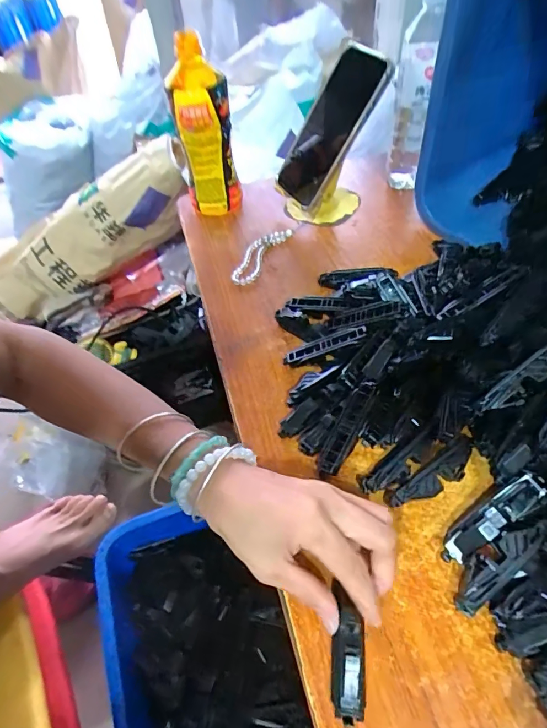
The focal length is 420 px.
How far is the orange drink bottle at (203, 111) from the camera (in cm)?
51.3
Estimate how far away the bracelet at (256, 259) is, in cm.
50.4
